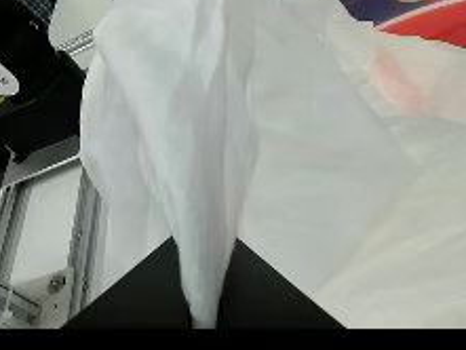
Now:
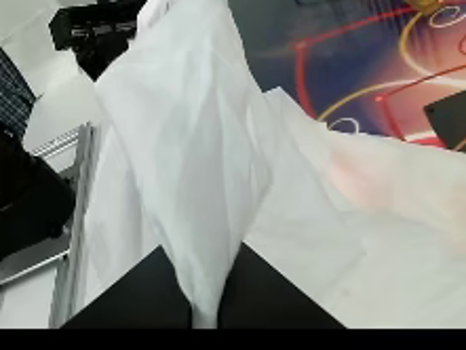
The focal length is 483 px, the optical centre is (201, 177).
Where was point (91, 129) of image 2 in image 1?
hidden
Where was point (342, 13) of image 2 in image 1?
out of view
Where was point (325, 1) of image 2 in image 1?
out of view
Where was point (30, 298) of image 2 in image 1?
[56, 194]
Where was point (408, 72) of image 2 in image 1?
out of view
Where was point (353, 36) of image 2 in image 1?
out of view
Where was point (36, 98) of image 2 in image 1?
out of view
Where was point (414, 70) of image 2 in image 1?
out of view
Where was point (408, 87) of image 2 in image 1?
out of view
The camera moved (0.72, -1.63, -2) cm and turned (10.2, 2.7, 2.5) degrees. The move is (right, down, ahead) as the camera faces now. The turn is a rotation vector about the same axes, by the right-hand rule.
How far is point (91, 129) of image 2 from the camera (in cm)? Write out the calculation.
In image 1: hidden, so can't triangulate
Estimated depth ≈ 86.3 cm
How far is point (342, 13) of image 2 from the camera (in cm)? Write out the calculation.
In image 1: out of view, so can't triangulate
Estimated depth ≈ 73.6 cm
